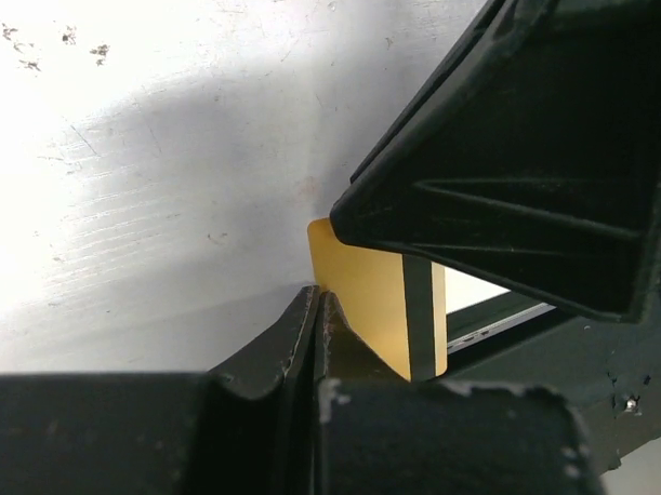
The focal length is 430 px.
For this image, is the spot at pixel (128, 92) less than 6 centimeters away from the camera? No.
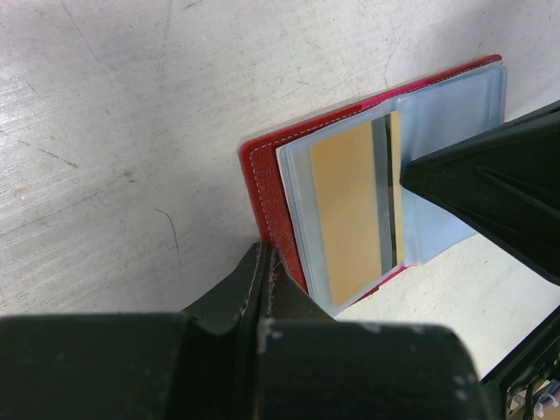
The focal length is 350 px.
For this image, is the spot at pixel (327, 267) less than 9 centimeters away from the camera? No.
